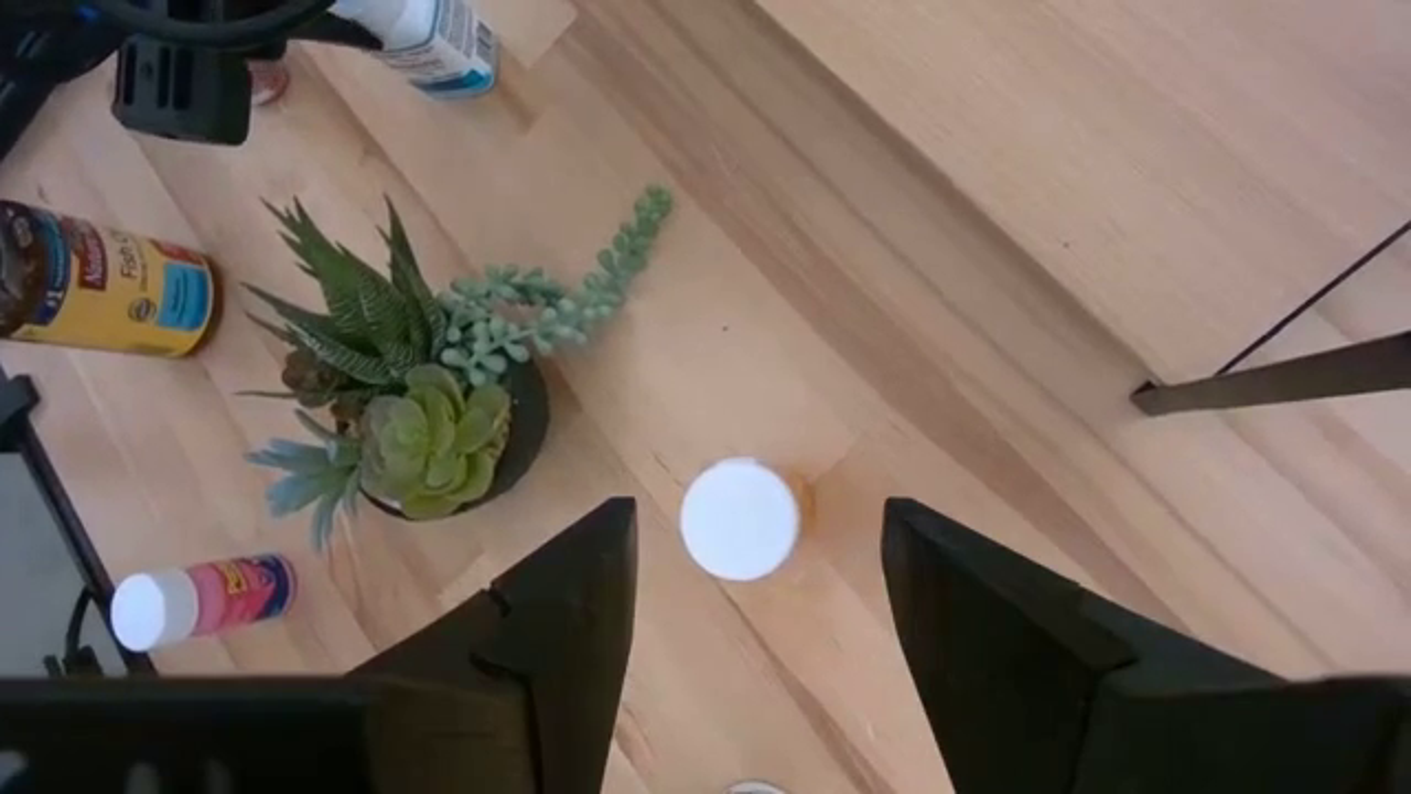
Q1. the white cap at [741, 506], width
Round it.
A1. Just about 4cm.

